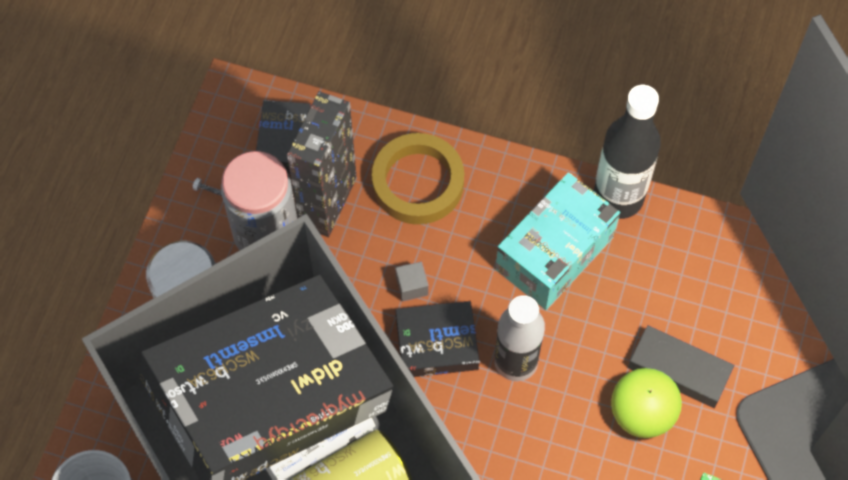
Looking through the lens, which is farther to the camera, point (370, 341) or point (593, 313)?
point (593, 313)

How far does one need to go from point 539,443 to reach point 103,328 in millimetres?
482

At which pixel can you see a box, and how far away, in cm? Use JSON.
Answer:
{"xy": [437, 338], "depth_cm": 175.1}

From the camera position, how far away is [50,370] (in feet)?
8.71

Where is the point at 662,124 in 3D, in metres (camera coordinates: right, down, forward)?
(0.424, -0.205, 2.841)

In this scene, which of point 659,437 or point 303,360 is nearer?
point 303,360

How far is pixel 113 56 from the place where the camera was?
2.90 metres

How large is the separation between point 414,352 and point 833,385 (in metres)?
0.46

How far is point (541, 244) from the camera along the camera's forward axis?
1.75 meters

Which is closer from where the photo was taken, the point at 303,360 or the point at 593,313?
the point at 303,360

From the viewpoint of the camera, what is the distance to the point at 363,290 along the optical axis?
1804 mm

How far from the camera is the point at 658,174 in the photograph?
9.189 ft

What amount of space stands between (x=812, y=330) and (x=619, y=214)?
252mm

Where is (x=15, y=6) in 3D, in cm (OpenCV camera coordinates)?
(-75.2, -43.0, 294.4)

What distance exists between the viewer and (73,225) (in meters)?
2.76

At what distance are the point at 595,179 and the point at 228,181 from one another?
43.7 cm

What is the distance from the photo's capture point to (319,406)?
155.3 cm

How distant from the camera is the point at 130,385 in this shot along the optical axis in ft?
5.74
